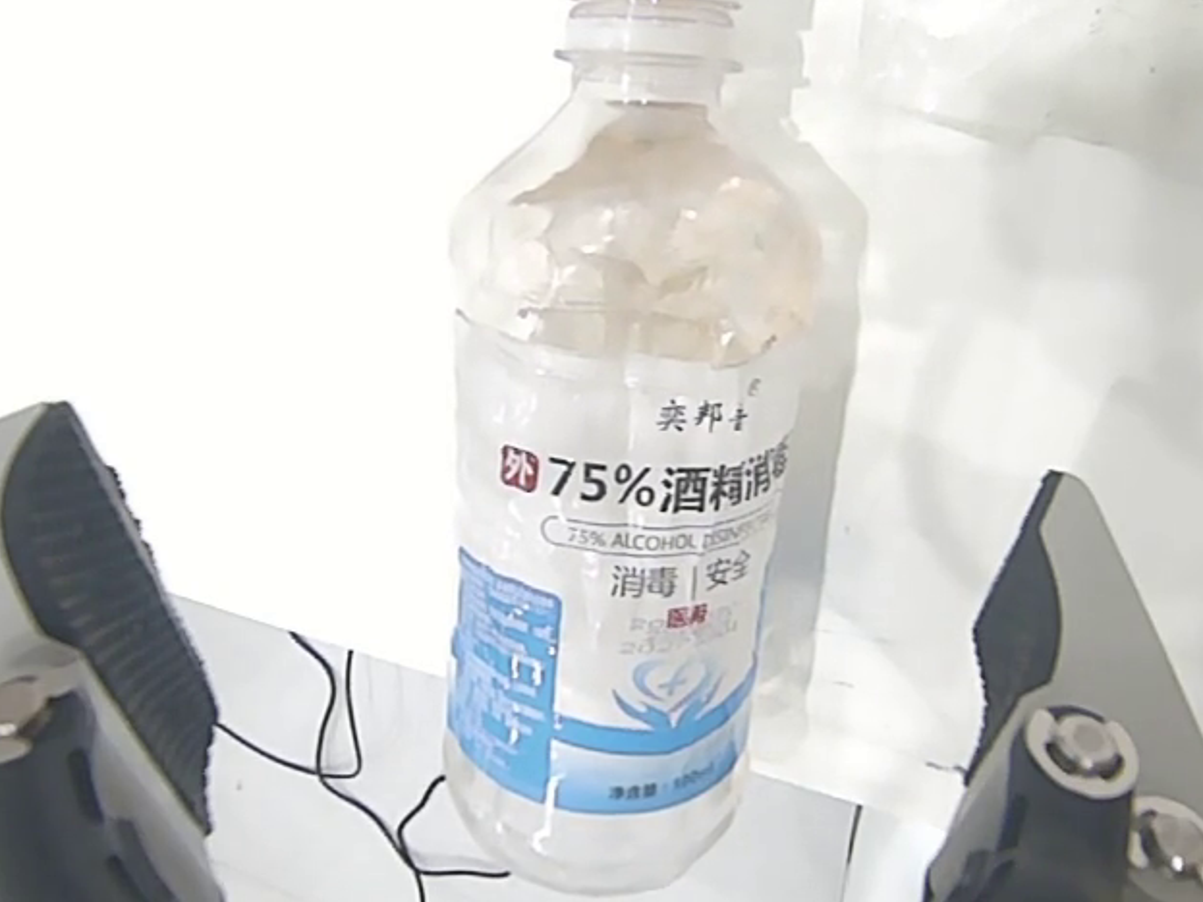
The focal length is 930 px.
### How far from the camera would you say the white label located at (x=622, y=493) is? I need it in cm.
That's 15.3 cm.

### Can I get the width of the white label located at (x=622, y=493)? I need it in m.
My estimate is 0.055 m.

